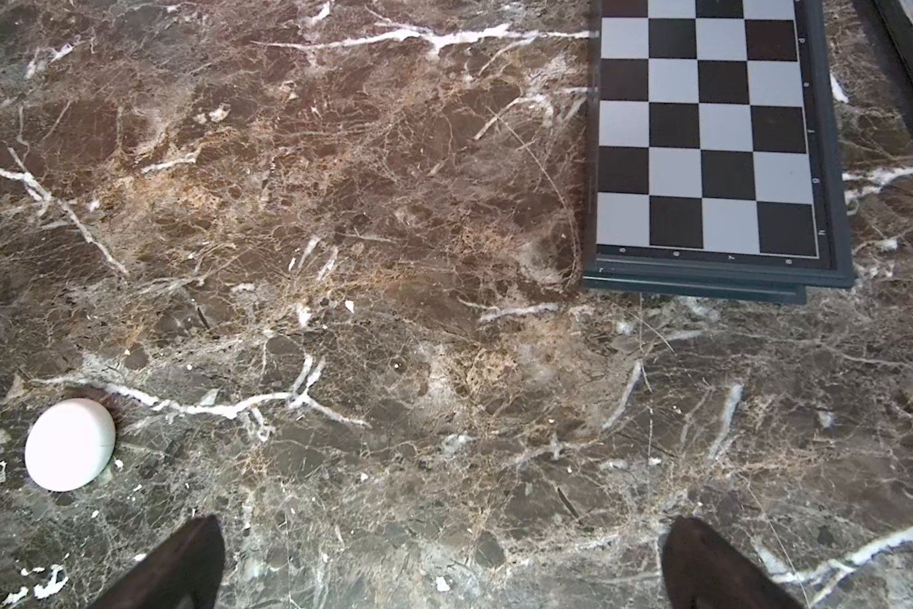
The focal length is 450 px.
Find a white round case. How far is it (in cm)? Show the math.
Position in the image: (70, 444)
Edge pixels: (40, 415), (98, 473)
Span in the image = √((98 - 40)² + (473 - 415)²) = 82 px
Real span ≈ 5.0 cm
Depth = focal length · real span / span in the image = 450 · 5.0 / 82 = 27.4 cm
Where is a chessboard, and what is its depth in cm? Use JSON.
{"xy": [705, 80], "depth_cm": 25.8}
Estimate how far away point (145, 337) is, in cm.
29.6
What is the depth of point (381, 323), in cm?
28.1
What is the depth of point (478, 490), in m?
0.252
